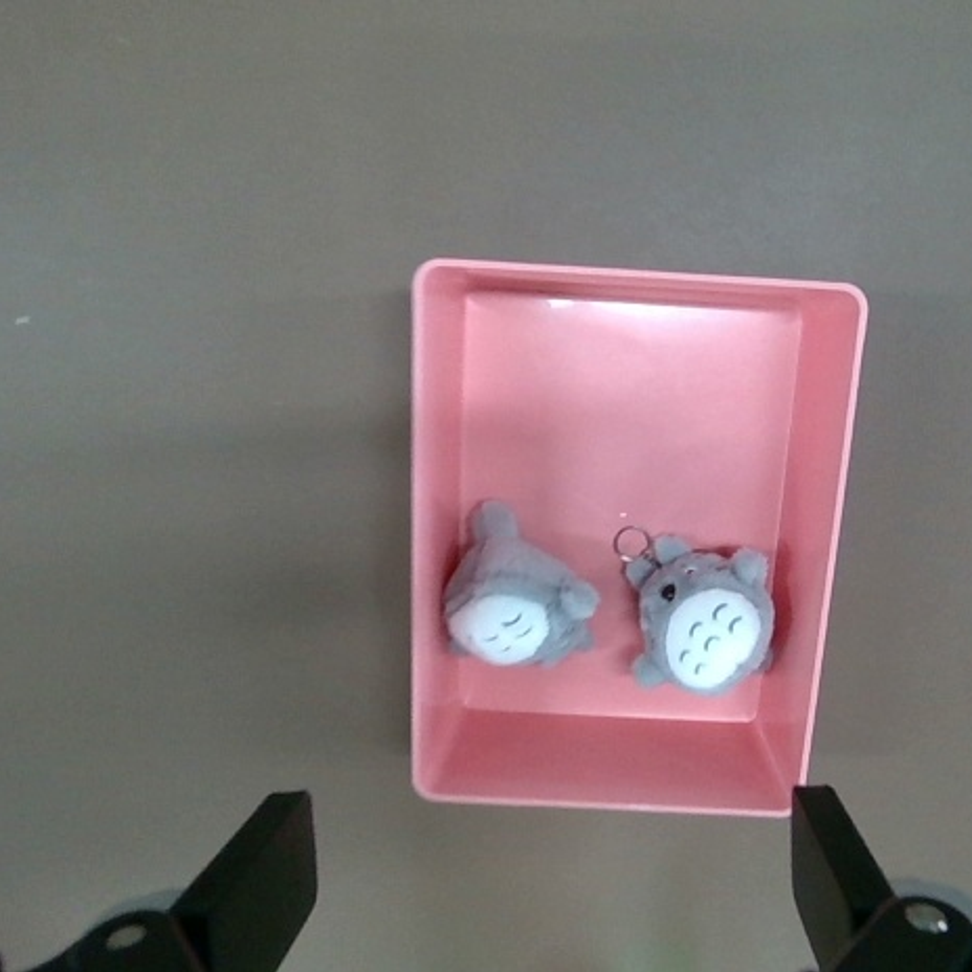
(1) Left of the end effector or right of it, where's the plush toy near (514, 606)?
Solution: left
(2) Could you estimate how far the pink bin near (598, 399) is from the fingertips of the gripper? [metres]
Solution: 0.397
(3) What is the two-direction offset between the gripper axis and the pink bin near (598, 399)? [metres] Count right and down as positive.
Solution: 0.009, -0.087
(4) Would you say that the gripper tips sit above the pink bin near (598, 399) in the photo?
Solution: no
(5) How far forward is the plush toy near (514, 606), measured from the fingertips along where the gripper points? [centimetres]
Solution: 32.6
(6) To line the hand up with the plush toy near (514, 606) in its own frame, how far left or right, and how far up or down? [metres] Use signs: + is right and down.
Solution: -0.042, 0.039
